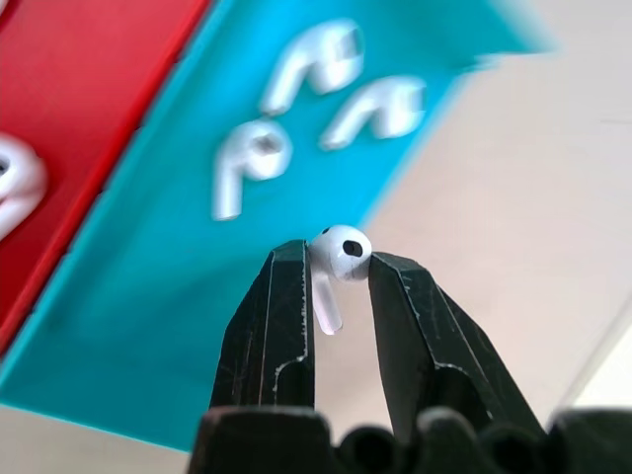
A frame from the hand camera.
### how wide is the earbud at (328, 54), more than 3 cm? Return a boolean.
false

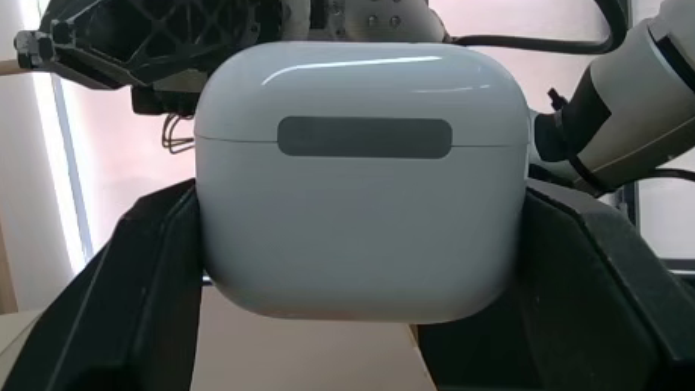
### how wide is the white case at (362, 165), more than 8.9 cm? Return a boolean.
false

